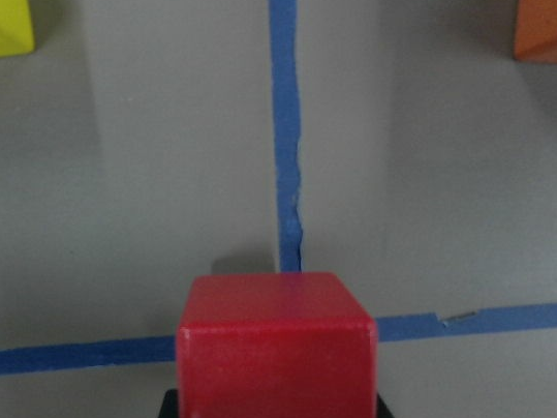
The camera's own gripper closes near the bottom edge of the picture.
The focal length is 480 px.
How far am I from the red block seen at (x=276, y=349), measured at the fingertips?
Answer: 5.6 centimetres
